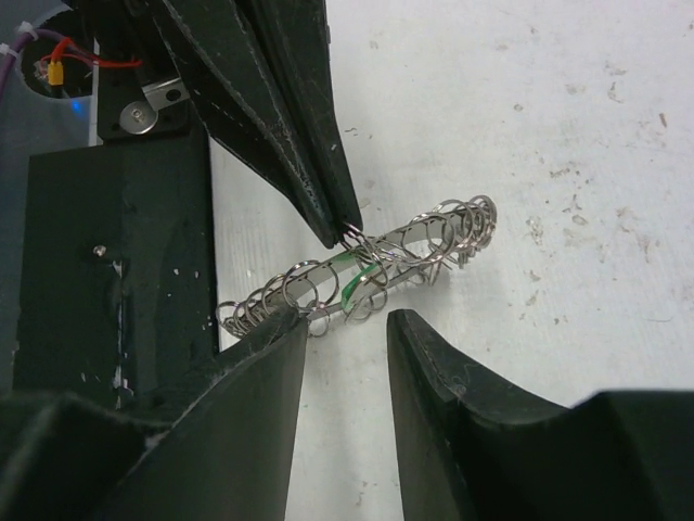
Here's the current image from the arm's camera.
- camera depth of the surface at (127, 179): 14 inches
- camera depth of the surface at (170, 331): 12 inches
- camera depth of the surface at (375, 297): 12 inches
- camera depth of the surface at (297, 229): 13 inches
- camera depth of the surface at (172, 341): 12 inches
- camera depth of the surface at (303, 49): 6 inches
